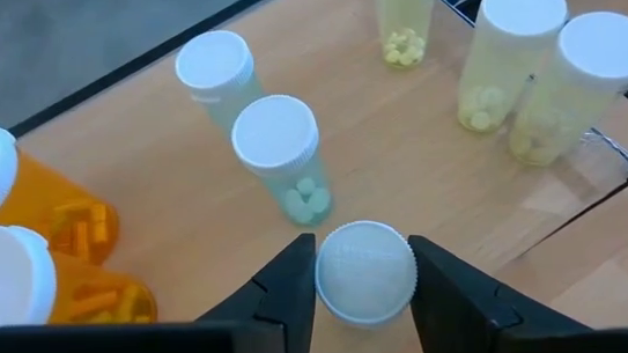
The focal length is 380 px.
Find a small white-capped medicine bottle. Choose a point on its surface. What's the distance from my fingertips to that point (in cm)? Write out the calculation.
Where the fingertips would meet: pixel (364, 259), depth ≈ 11.0 cm
Small white-capped medicine bottle: pixel (275, 127), depth ≈ 11.8 cm
Ahead = object depth - fingertip depth = 11.8 - 11.0 = 0.8 cm
Right of the fingertips ≈ -2.7 cm
Down from the fingertips ≈ -4.0 cm
Straight-line distance = sqrt(ahead^2 + right^2 + down^2) = sqrt(0.8^2 + (-2.7)^2 + (-4.0)^2) = 4.9 cm
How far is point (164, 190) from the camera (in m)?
0.185
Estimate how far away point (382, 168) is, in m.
0.176
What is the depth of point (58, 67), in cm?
167.9
